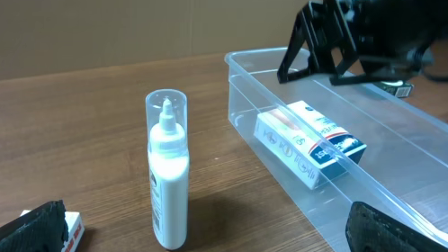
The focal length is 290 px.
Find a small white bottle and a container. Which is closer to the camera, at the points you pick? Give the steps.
Small white bottle: pixel (166, 108), depth ≈ 20.2 cm
Container: pixel (422, 175), depth ≈ 31.1 cm
Comparison: 20.2 < 31.1
Closer to the camera: small white bottle
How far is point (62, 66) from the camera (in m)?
0.548
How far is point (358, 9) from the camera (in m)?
0.239
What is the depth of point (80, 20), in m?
0.521
